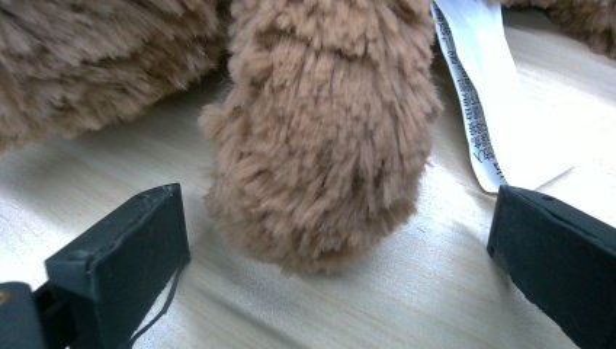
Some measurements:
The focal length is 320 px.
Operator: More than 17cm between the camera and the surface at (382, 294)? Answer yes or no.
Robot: no
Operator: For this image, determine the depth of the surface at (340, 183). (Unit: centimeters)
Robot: 7.4cm
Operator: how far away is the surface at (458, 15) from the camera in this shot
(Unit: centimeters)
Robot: 11.7cm
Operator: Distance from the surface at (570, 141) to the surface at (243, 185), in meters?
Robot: 0.128m
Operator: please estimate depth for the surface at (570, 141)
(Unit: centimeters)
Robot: 12.3cm
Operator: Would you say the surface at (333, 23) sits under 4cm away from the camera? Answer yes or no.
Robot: no
